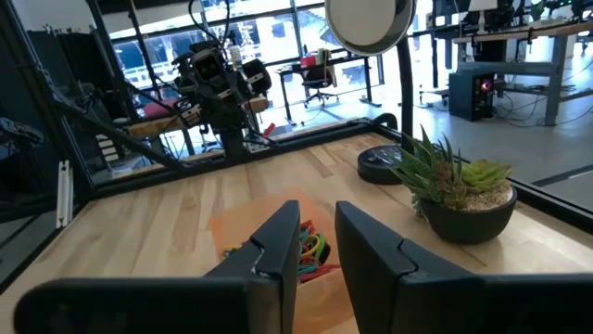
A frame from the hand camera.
How far is the potted plant in front of your fingers, counting only the direction they point? Round it.
0.20 m

how much do we shift the wrist sideways to center the fingers on the potted plant
Round it.
0.18 m to the right

